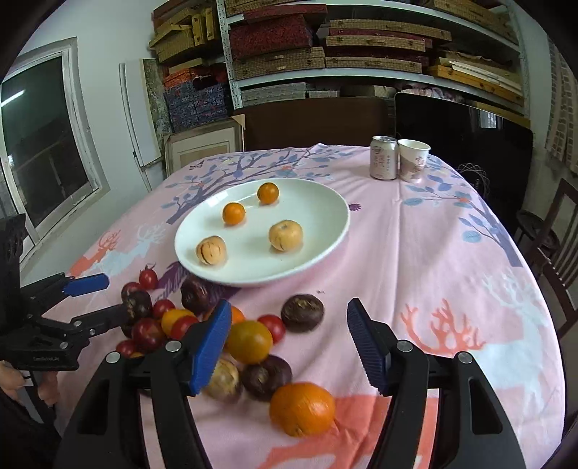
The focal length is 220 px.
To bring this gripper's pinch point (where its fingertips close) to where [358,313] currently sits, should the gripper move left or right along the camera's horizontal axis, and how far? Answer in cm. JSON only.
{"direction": "right", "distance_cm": 3.2}

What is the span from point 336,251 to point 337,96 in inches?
45.04

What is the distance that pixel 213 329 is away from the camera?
0.090 meters

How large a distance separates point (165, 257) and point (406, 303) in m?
0.351

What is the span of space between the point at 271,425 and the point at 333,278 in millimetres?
173

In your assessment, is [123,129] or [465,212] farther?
[123,129]

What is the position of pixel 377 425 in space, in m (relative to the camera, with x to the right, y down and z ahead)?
(0.068, 0.140, 0.121)

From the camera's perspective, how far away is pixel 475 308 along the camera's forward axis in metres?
0.179

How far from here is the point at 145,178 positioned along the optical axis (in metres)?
1.284

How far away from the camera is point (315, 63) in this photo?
2.928ft

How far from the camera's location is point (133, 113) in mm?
1020

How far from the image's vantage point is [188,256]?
0.915 feet

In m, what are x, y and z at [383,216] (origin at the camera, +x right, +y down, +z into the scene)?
(0.150, -0.048, 0.337)

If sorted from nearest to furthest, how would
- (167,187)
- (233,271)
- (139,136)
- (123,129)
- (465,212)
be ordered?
(233,271)
(465,212)
(167,187)
(123,129)
(139,136)

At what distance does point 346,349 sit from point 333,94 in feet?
4.253

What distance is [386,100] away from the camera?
3.016 feet

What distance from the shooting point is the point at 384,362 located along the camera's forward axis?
0.068 meters

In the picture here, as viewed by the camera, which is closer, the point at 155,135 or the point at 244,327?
the point at 244,327

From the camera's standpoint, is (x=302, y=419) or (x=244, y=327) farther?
(x=244, y=327)

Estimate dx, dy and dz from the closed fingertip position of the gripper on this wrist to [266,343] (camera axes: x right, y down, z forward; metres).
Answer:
(-0.020, 0.039, 0.032)

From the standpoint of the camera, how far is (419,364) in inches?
2.36

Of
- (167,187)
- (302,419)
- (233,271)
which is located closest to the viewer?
(302,419)

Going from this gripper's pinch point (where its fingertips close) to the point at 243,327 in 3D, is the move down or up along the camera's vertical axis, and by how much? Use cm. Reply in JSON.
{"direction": "down", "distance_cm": 2.7}

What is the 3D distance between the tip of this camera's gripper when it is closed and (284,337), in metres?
0.092

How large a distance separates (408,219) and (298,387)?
0.297 meters

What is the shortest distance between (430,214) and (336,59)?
1085mm

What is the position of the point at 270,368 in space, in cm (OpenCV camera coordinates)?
(-1.6, 10.1, 16.2)
